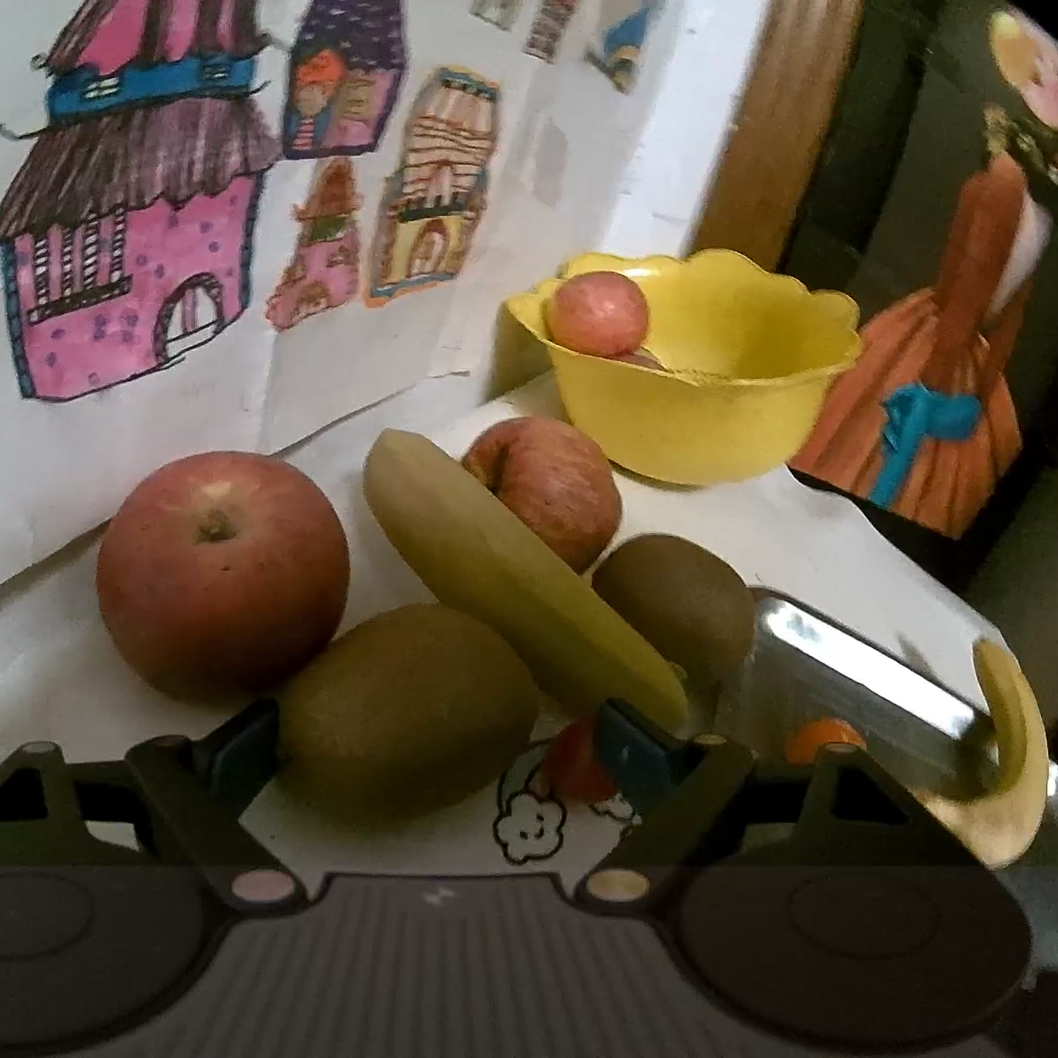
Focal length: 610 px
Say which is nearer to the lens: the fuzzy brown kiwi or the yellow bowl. fuzzy brown kiwi
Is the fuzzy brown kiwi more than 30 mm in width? yes
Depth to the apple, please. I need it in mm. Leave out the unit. 131
